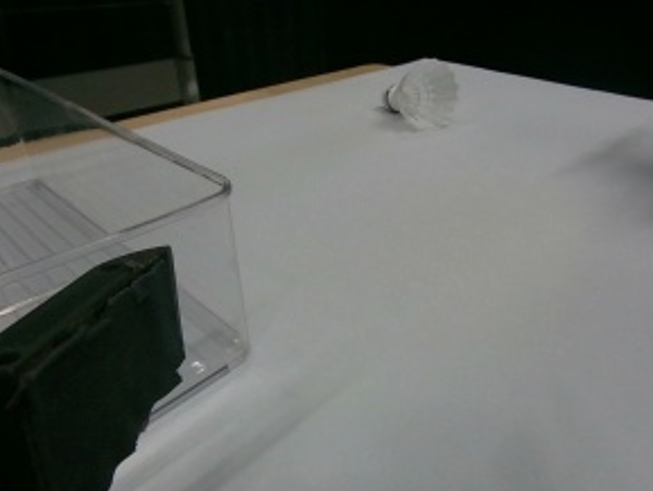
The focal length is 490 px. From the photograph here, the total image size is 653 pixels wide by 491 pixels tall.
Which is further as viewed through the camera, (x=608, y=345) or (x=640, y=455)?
(x=608, y=345)

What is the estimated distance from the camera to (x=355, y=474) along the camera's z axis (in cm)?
16.5

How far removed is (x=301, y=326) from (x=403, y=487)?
0.089 m

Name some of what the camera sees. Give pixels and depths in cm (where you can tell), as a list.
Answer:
- shuttlecock (423, 91): 45.9 cm
- box wall (157, 216)

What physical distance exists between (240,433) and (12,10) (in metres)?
1.710

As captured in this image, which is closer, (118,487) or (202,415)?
(118,487)

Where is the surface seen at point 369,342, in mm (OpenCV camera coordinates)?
(20, 43, 218)

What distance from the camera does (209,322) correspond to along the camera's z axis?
19.0 cm

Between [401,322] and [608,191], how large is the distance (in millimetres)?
221

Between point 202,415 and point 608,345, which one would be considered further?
point 608,345

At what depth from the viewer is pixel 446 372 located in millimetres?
201

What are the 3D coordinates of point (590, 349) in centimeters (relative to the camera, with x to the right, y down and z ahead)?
(11.9, 4.7, 20.9)

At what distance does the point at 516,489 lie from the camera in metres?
0.156

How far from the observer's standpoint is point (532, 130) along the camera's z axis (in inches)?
17.88

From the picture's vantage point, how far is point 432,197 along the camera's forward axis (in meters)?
0.335

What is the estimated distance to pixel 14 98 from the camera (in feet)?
1.083

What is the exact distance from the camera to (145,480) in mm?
167

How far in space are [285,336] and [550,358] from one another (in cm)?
11.7
